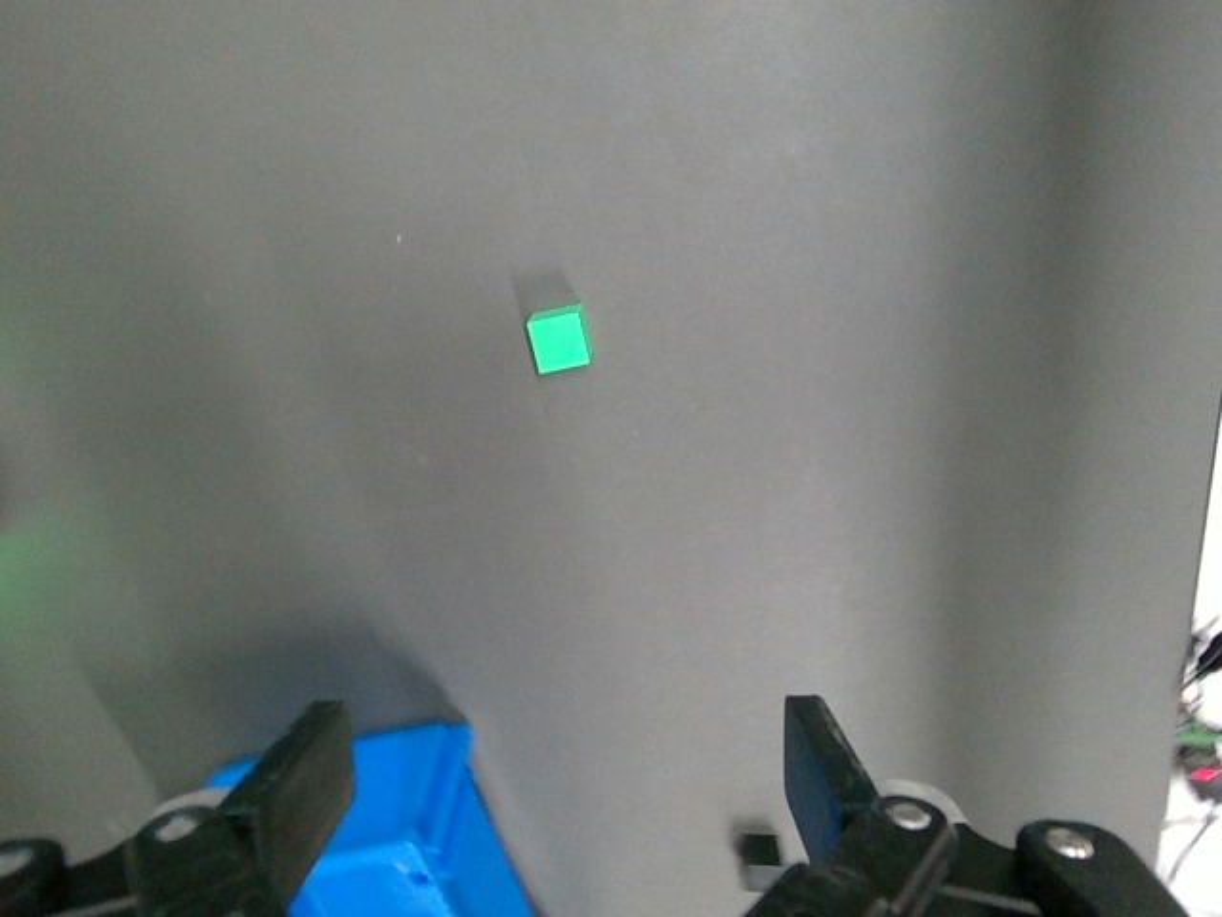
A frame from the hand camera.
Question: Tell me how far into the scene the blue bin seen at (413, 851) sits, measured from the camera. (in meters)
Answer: About 0.507 meters.

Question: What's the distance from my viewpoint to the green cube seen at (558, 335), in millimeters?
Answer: About 497 millimeters.

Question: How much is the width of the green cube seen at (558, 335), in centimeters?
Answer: About 3.9 centimeters.

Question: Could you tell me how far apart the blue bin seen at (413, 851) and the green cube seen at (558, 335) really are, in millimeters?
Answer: About 368 millimeters.

